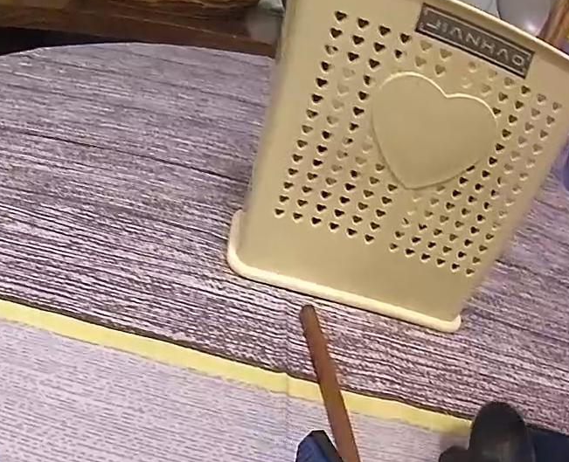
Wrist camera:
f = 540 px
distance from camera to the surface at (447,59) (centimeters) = 20.4
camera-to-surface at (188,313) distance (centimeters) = 22.6
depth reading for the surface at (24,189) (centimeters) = 26.6
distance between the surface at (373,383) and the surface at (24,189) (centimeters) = 20.4
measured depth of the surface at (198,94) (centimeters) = 47.3
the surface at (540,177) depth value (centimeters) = 23.2
